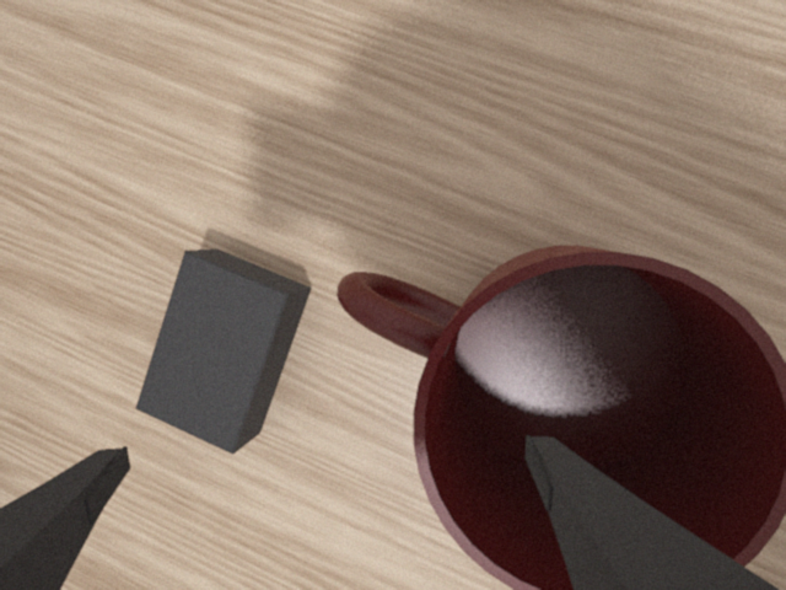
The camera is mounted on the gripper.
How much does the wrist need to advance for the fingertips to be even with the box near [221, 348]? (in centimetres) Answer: 12.1 centimetres forward.
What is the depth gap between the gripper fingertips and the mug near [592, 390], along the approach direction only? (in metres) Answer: Looks like 0.112 metres.
